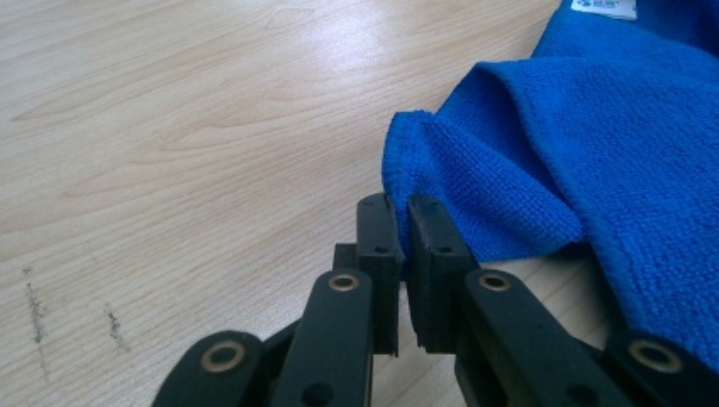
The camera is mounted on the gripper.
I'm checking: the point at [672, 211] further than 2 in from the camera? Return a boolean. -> True
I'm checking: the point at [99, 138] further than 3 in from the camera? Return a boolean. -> True
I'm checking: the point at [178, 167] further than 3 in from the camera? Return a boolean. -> True
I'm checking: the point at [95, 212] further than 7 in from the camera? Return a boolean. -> False
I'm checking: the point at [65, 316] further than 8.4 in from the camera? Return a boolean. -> False
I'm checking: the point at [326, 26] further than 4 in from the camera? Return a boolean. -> True
